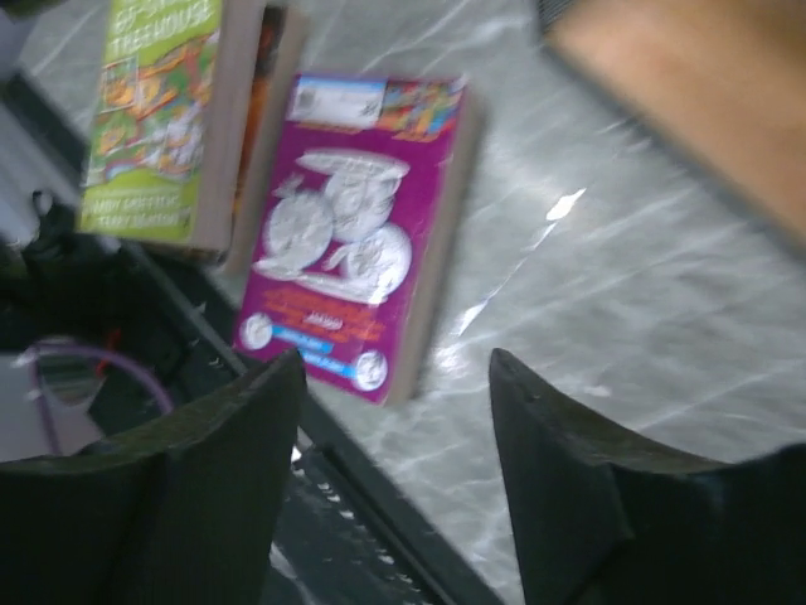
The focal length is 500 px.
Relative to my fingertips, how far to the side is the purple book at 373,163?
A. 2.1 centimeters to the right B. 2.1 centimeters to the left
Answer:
B
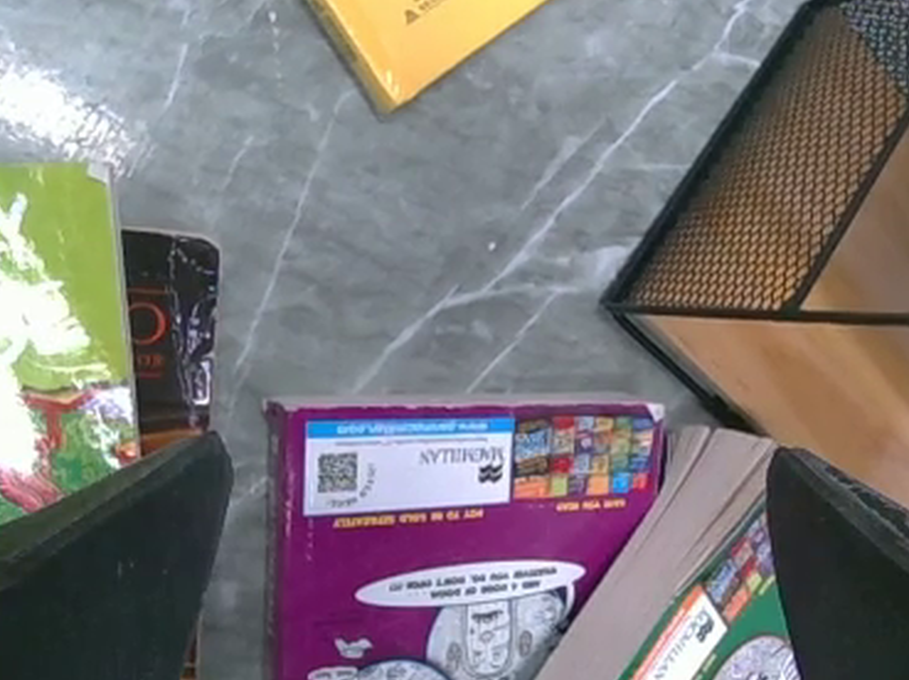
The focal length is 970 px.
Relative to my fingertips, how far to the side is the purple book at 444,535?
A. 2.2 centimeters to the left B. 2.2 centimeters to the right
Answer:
A
